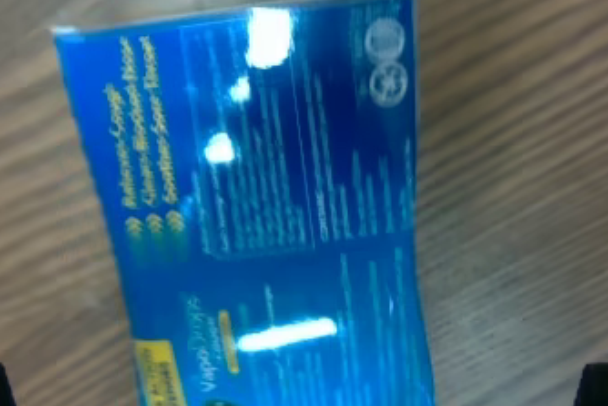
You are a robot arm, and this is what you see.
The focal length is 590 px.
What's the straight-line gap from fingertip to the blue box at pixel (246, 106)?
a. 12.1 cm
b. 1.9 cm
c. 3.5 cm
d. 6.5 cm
d
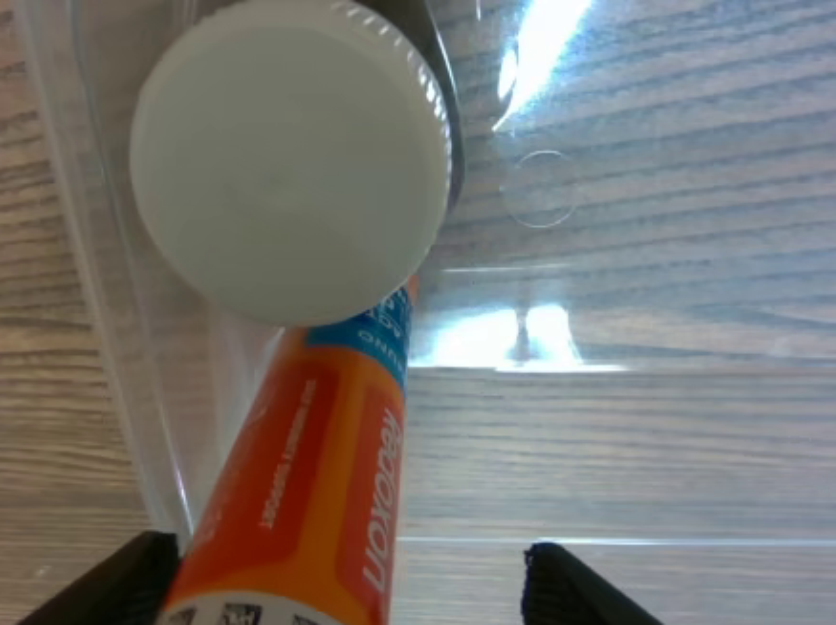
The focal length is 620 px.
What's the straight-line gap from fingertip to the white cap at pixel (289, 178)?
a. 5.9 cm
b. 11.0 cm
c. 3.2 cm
a
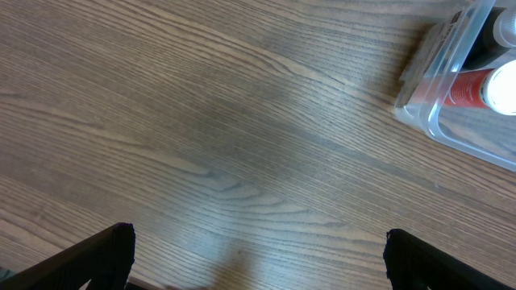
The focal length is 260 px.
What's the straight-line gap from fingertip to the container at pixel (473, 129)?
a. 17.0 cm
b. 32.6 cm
b
